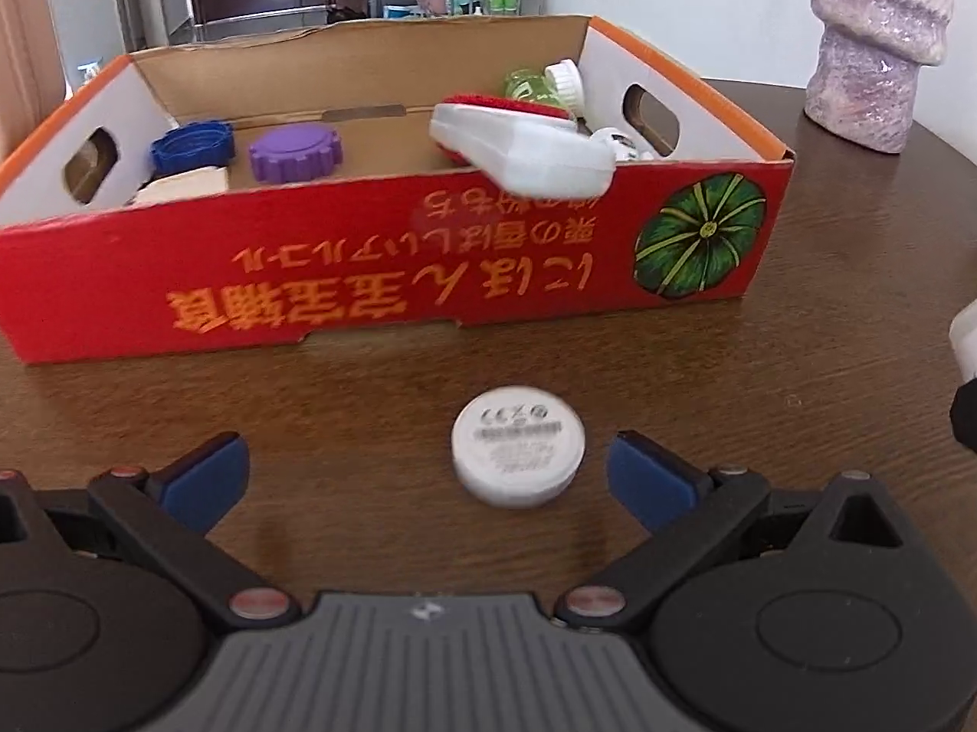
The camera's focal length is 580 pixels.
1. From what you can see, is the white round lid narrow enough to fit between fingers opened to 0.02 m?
no
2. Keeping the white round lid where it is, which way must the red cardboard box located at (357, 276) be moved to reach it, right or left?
right
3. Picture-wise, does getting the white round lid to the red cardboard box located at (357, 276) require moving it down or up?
up
